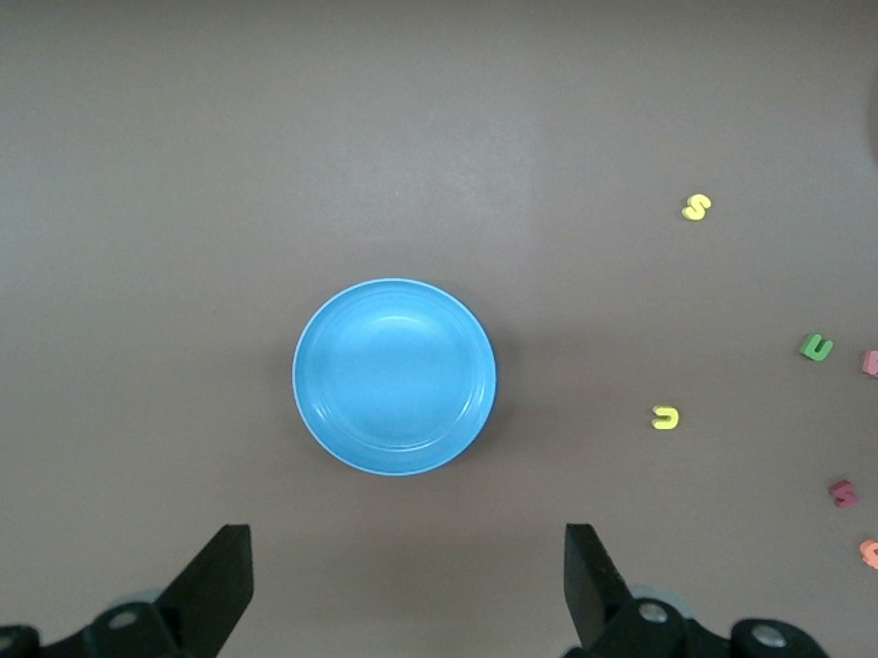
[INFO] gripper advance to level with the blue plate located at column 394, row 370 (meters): 0.37
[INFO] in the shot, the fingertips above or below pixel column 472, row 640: above
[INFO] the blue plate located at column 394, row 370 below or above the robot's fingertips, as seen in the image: above
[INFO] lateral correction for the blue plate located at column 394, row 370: left
